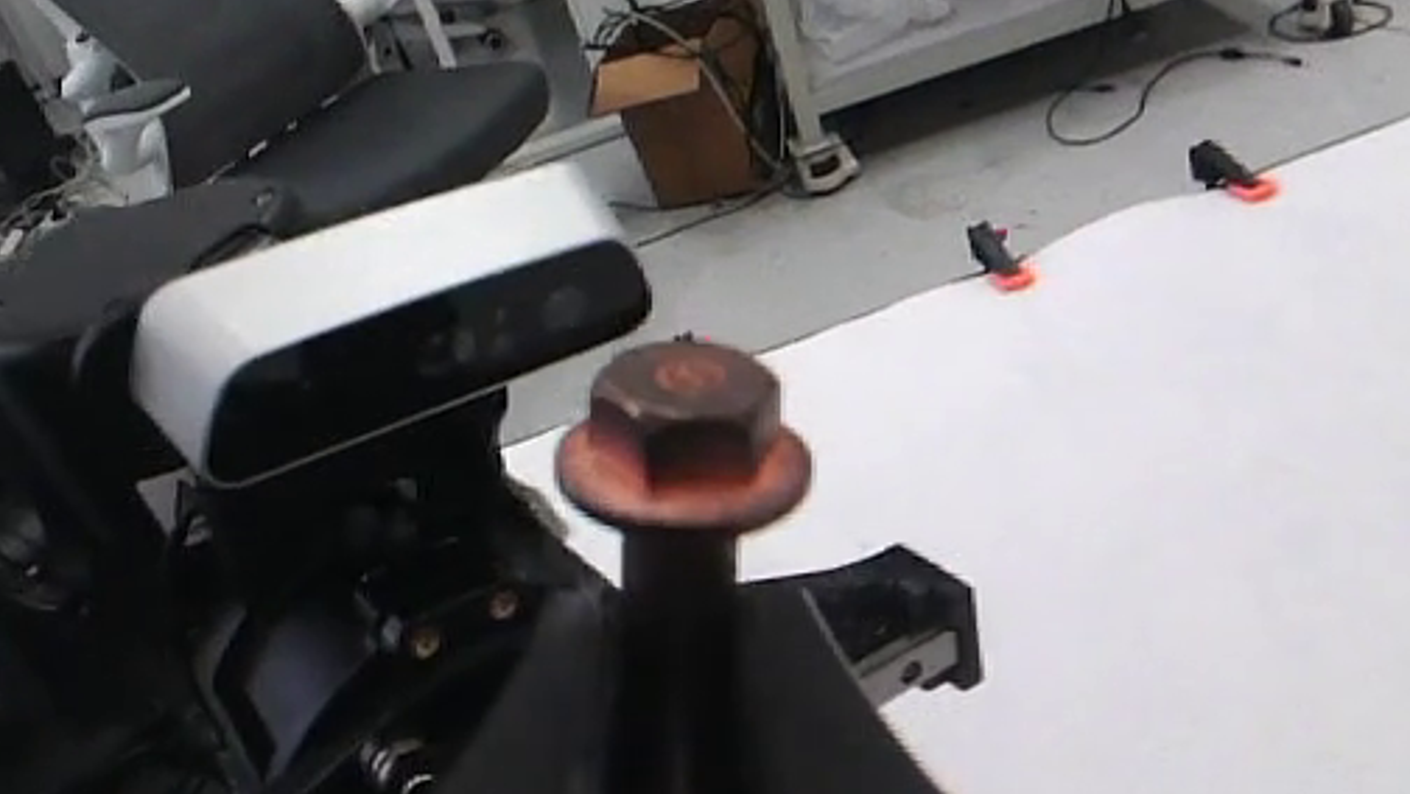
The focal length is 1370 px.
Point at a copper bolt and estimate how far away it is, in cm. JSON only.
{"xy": [681, 459], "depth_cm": 9.8}
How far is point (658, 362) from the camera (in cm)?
10.4
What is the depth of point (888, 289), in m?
2.046
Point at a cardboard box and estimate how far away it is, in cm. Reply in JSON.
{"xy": [689, 141], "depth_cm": 230.8}
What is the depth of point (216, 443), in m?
0.160
